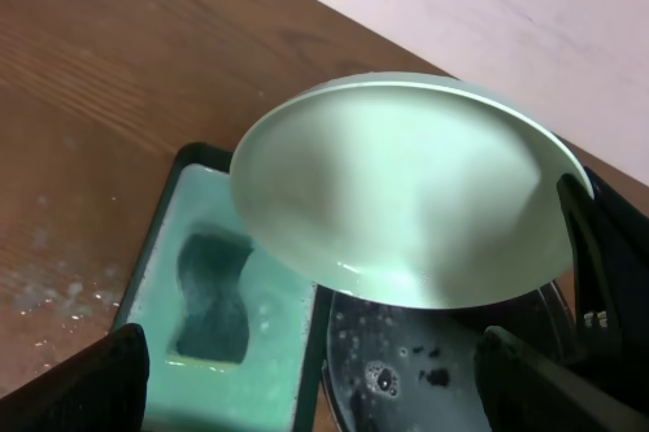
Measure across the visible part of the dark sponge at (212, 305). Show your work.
Physical size ~ 12.3 cm
Opposite edges: (210, 361), (216, 234)
Size in the image = sqrt((216 - 210)**2 + (361 - 234)**2) = 127 px
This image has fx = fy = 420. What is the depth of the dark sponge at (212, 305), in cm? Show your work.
Distance from the camera = focal length * physical size / size in the image = 420 * 12.3 / 127 = 40.7 cm
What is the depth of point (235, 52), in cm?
53.9
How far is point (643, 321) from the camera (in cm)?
14.2
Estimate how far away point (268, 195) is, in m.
0.251
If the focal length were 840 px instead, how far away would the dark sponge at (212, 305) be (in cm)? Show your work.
Distance from the camera = focal length * physical size / size in the image = 840 * 12.3 / 127 = 81.4 cm
